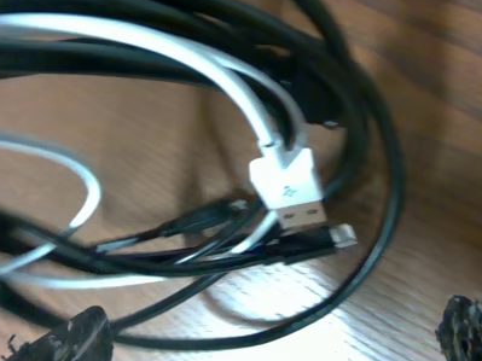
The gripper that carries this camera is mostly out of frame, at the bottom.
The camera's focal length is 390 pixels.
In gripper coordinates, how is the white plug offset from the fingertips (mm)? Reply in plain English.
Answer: Looks like 6 millimeters to the right, 31 millimeters up and 26 millimeters forward.
